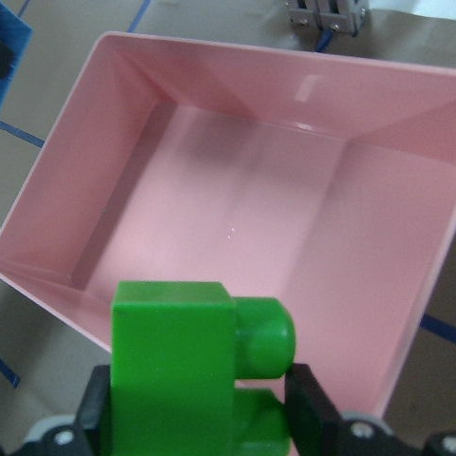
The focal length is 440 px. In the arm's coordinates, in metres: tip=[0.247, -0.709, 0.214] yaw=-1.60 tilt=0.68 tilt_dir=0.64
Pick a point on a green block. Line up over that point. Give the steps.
Green block: pixel (180, 365)
Going straight down, the gripper lands at: (200, 390)
Error right in the image ~ 0.008 m (as if seen from straight overhead; perspective puts the point's pixel left of the landing spot)
Error up in the image ~ 0.005 m
Image right, in the arm's axes = (cos(yaw), sin(yaw)) = (cos(-1.60), sin(-1.60)) = (-0.029, -1.000)
Image up, in the arm's axes = (-sin(yaw), cos(yaw)) = (1.000, -0.029)
Move = error right * image right + error up * image up = 0.008 * (-0.029, -1.000) + 0.005 * (1.000, -0.029) = (0.005, -0.008) m
New position = tip + move = (0.247, -0.709) + (0.005, -0.008) = (0.252, -0.717) m
Length of the move = sqrt(0.005**2 + (-0.008)**2) = 0.009 m
Lined up to begin with (within 0.02 m)? 0.009 < 0.02, so yes
